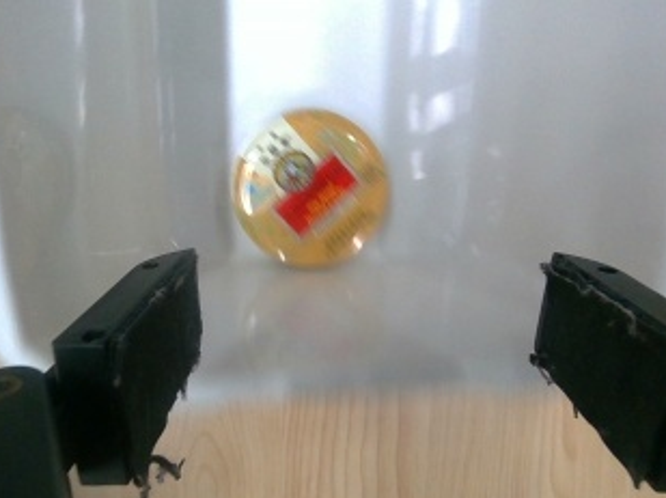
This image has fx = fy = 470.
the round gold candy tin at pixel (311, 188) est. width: 6.8 cm.
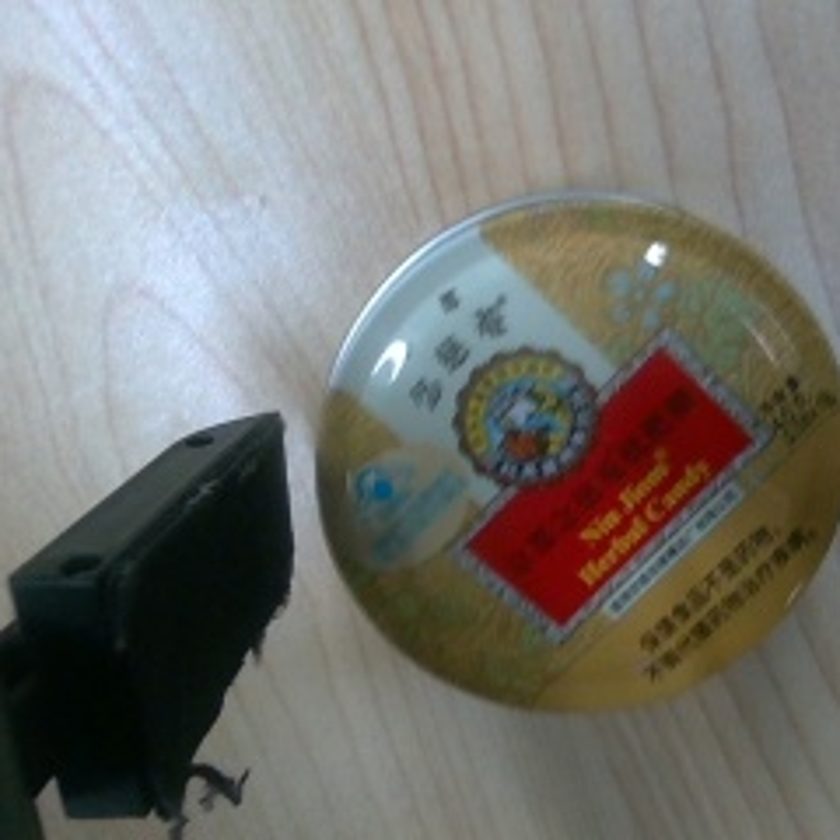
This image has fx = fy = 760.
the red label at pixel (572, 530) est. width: 1.5 cm.
